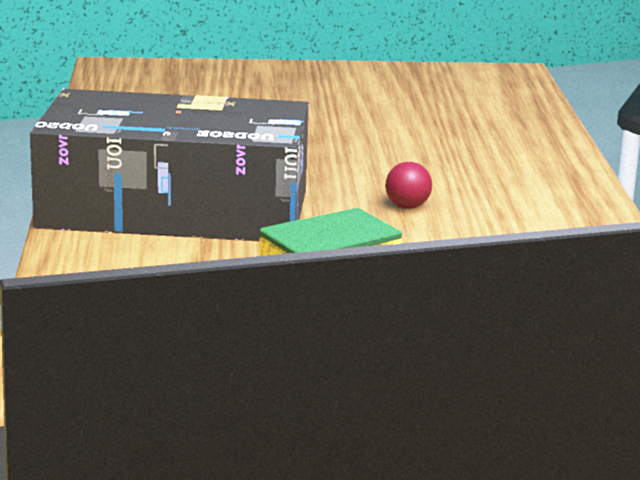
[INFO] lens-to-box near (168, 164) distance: 1.3 m
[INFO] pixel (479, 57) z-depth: 4.4 m
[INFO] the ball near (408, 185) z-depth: 1.4 m
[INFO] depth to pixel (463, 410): 0.8 m
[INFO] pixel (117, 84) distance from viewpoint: 1.7 m
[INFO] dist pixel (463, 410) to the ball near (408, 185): 0.6 m
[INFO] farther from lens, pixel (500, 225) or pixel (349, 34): pixel (349, 34)
